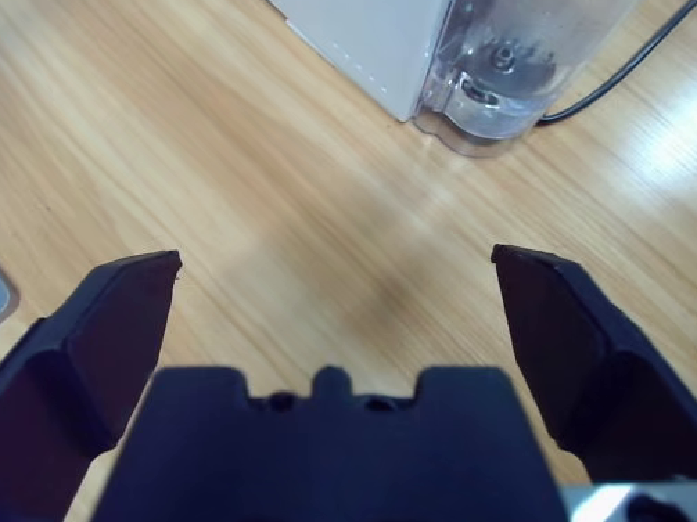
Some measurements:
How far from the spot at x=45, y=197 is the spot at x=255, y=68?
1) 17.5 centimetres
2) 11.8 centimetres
1
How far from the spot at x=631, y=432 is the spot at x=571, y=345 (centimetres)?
1.8 centimetres.
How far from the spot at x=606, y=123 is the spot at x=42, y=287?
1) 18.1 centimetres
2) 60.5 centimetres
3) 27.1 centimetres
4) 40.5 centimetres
4
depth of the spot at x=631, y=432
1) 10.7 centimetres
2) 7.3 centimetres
2
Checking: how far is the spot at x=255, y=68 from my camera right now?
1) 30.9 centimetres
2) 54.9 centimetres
1
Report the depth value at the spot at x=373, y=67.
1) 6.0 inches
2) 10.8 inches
2
